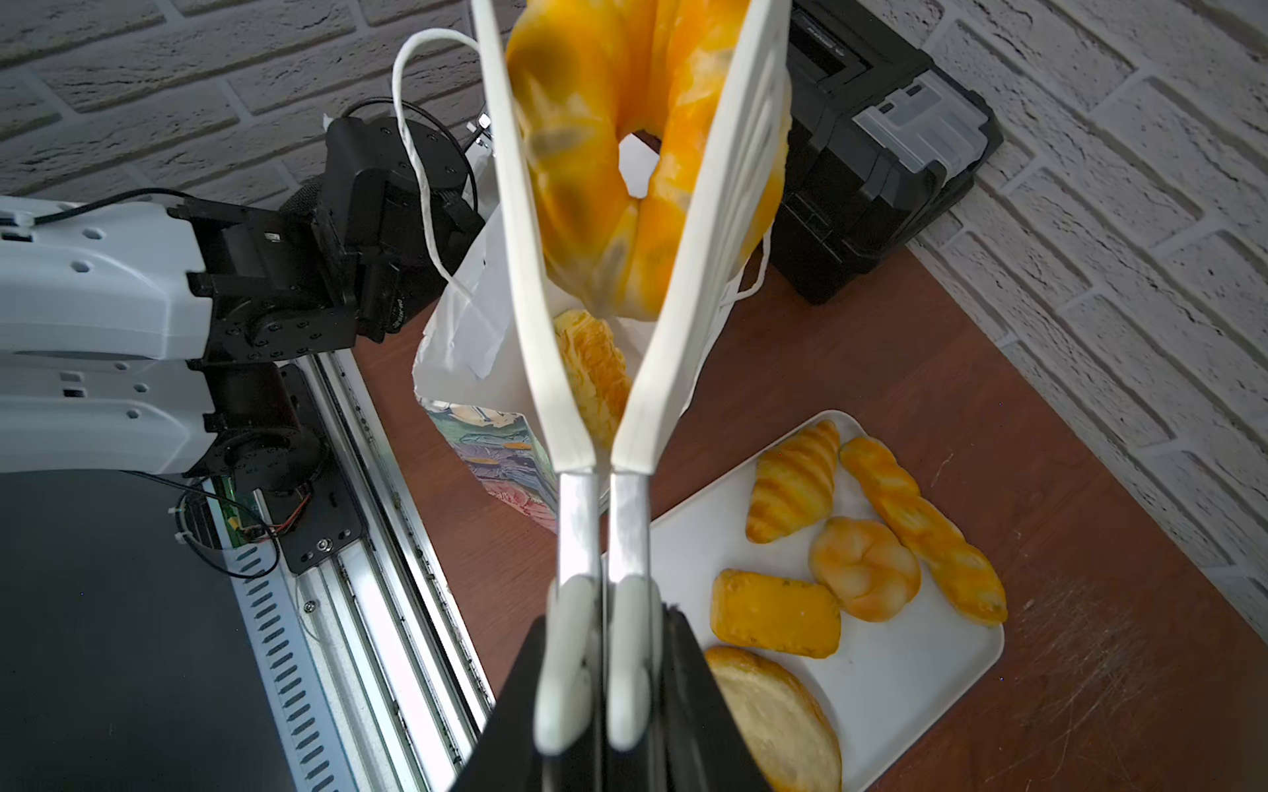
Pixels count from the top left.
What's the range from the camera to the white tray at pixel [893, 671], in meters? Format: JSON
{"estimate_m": 0.427}
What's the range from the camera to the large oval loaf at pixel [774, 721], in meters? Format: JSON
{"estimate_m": 0.353}
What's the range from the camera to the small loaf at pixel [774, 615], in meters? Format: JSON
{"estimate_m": 0.393}
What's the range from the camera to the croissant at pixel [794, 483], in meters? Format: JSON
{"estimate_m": 0.436}
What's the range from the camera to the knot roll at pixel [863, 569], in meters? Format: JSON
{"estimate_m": 0.421}
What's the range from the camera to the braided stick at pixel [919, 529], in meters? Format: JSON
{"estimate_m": 0.440}
